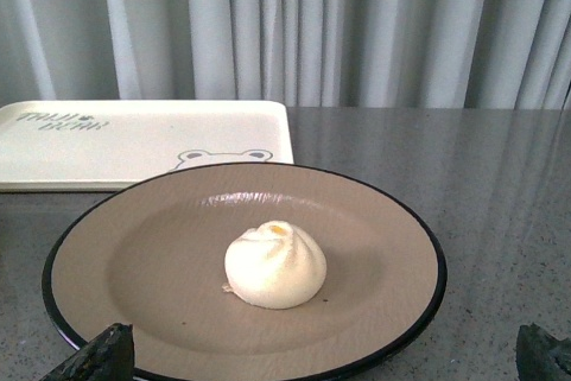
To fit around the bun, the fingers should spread 5.8 cm.
